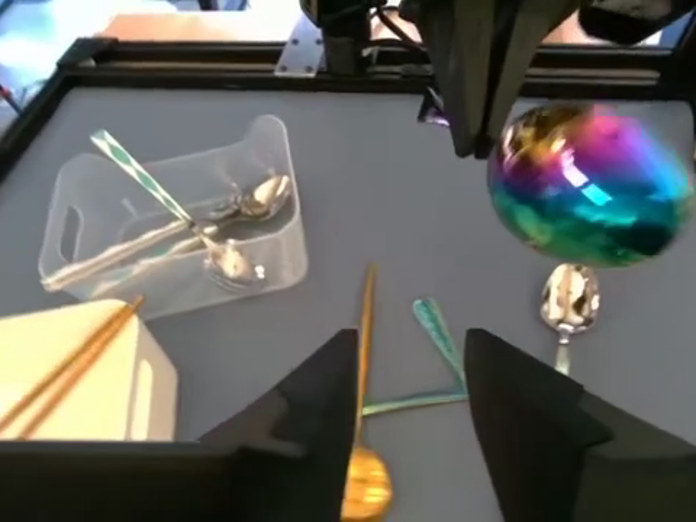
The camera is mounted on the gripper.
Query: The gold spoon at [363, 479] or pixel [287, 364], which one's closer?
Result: gold spoon at [363, 479]
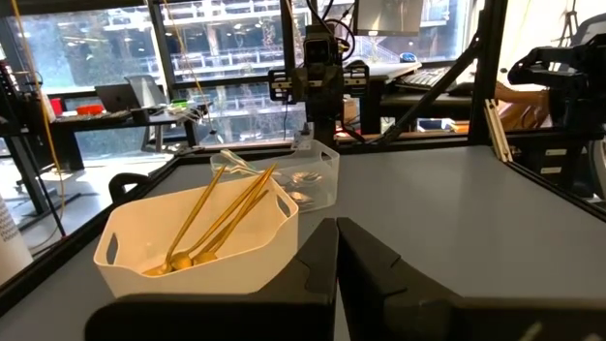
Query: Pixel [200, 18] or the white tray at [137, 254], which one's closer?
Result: white tray at [137, 254]
